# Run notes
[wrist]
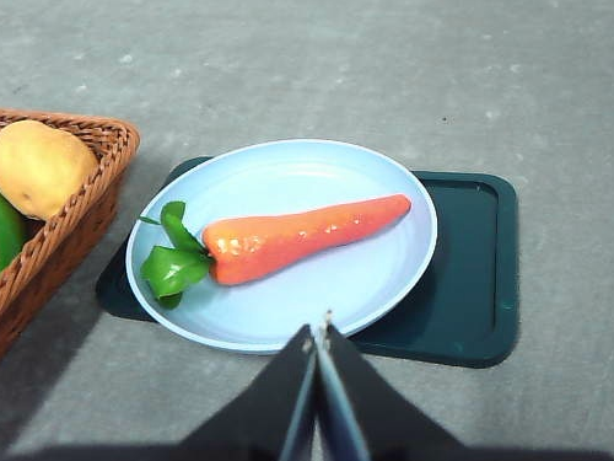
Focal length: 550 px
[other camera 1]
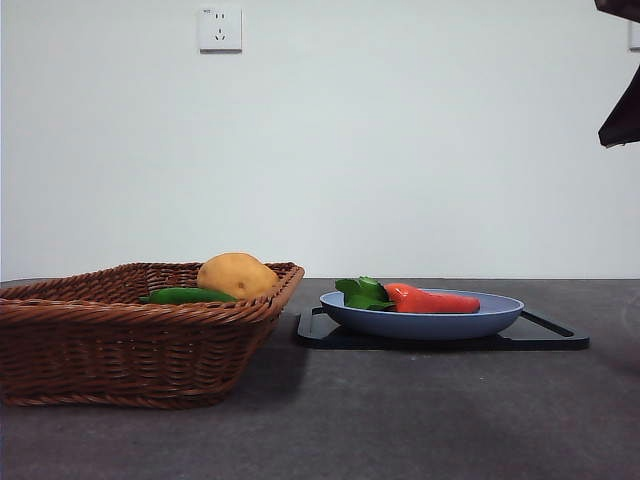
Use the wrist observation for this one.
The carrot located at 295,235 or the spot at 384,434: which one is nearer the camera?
Looks like the spot at 384,434.
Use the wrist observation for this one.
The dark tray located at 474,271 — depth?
I'd say 35 cm.
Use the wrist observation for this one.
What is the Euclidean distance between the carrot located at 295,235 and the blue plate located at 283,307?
Estimated: 5 cm.
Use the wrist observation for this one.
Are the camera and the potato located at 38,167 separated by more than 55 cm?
No
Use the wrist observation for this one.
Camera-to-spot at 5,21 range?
Depth: 77 cm.
